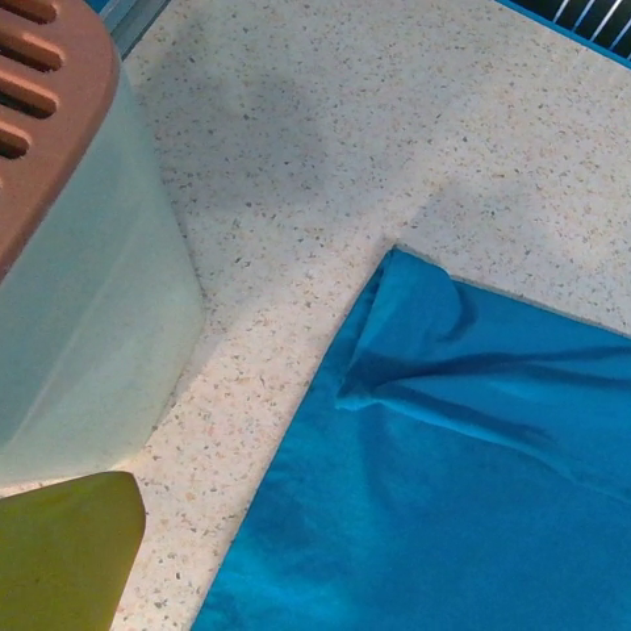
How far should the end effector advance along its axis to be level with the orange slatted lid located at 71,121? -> Looking down the gripper's axis, the fingertips are behind the orange slatted lid located at 71,121 by 5.2 centimeters.
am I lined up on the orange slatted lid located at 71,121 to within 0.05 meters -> No.
